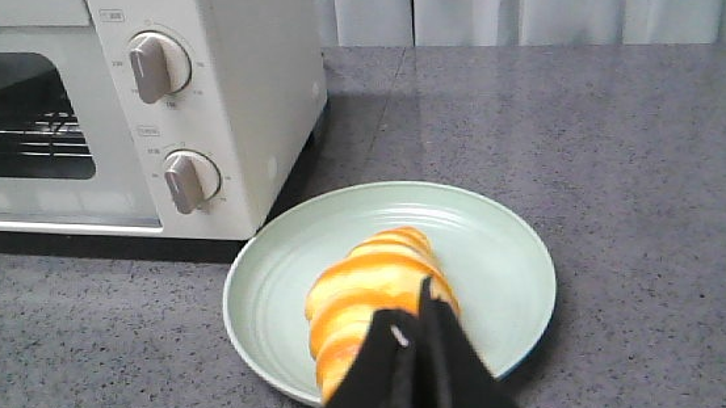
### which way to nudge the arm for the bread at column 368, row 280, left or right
left

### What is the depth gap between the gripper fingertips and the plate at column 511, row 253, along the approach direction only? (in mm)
276 millimetres

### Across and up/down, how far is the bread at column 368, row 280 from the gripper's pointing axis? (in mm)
22 millimetres to the left, 93 millimetres down

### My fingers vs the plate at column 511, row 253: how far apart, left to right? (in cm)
6.6 centimetres to the right

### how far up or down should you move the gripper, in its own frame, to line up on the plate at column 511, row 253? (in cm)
12.0 centimetres down

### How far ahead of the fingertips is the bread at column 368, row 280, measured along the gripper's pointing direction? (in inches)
7.6 inches

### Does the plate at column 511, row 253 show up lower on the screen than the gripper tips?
no

